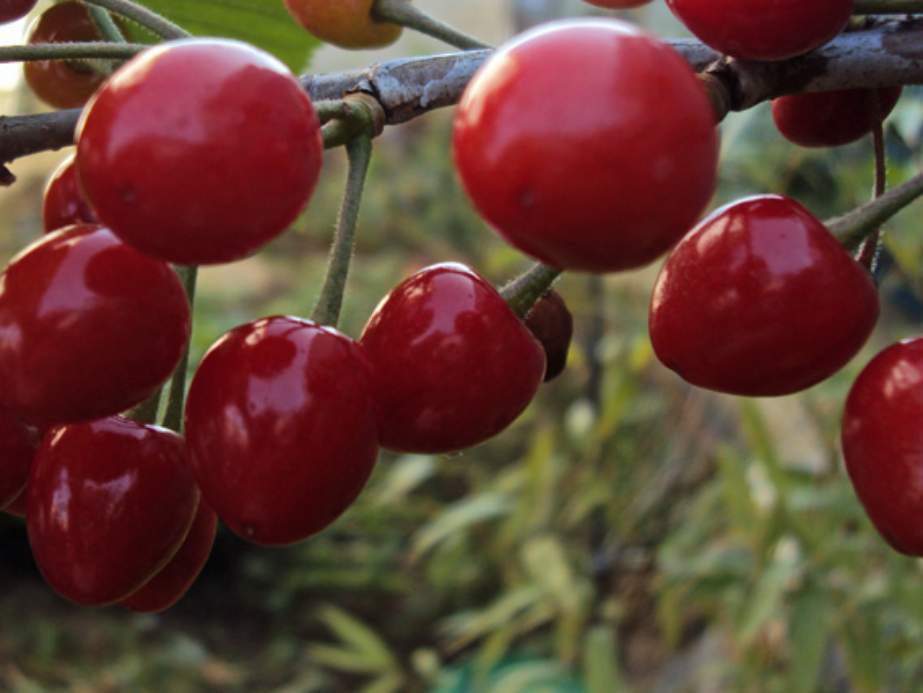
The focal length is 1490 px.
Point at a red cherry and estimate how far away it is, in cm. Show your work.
Location: (587, 143)
Edges: (463, 95), (710, 196)
Size in the image = √((710 − 463)² + (196 − 95)²) = 267 px
Real size ≈ 1.7 cm
Depth = focal length × real size ÷ size in the image = 1490 × 1.7 ÷ 267 = 9.5 cm
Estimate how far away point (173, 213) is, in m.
0.099
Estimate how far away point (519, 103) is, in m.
0.093
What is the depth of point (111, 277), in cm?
11.0
